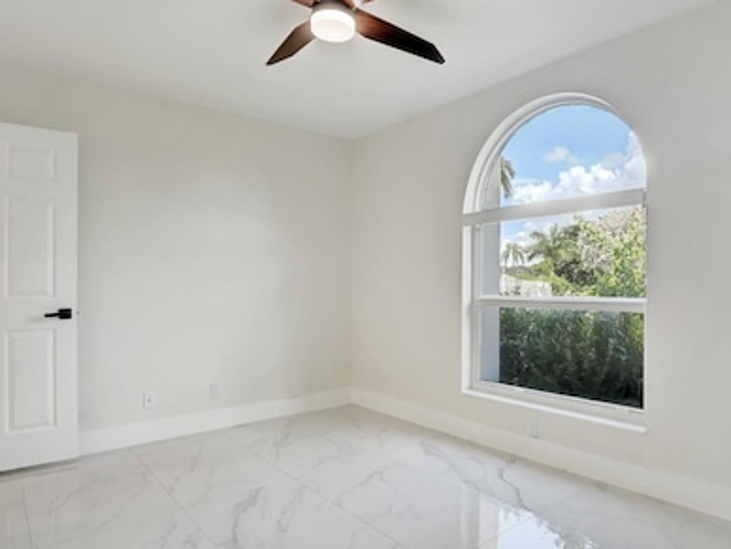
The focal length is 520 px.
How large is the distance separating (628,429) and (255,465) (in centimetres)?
221

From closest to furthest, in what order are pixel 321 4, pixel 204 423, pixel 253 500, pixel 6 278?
pixel 321 4 < pixel 253 500 < pixel 6 278 < pixel 204 423

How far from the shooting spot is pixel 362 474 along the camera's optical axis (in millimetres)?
3057

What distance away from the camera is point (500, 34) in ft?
9.22

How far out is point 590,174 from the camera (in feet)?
10.1

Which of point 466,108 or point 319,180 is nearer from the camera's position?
point 466,108

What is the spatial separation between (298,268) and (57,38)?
7.47 feet

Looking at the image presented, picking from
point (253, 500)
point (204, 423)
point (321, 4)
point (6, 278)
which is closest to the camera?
point (321, 4)

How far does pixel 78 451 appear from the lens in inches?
138

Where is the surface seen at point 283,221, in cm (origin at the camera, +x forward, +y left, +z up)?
(450, 67, 45)

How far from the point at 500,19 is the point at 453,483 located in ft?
8.25

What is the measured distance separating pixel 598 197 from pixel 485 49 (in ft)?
3.59

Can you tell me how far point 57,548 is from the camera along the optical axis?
2.34 m

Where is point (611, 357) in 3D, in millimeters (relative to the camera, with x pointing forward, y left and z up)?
(2975, -1476, -494)

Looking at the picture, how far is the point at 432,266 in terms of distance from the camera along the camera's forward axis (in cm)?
403

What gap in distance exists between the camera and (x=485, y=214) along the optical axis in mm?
3650

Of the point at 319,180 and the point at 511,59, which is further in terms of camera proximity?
the point at 319,180

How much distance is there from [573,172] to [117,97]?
123 inches

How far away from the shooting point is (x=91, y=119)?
12.1 ft

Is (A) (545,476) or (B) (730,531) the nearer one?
(B) (730,531)

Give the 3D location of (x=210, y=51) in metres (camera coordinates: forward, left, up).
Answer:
(3.14, 0.89, 1.30)

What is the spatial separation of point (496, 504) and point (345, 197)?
306 cm

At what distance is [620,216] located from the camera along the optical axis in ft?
9.65
